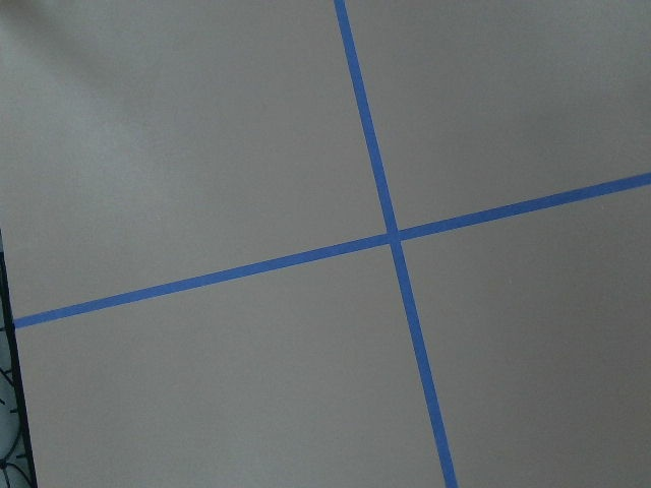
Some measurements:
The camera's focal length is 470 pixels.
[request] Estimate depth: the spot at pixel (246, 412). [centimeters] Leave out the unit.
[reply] 44.3
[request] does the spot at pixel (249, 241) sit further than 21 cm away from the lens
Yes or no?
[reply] yes
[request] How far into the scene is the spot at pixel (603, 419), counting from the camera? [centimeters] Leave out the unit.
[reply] 39.8
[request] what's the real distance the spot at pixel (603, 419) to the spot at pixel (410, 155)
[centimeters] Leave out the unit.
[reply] 28.2
